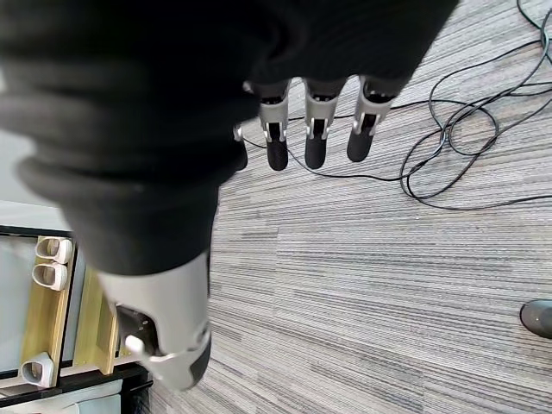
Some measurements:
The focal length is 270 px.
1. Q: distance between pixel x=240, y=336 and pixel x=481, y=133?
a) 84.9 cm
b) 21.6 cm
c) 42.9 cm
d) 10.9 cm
a
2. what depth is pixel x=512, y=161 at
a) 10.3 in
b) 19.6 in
b
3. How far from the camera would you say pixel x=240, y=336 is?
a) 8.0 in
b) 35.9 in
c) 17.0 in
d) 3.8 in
b
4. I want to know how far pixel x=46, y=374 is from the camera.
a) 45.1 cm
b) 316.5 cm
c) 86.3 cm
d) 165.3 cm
c
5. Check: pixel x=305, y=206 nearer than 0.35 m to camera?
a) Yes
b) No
b
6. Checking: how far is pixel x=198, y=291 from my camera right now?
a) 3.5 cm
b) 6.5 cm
b
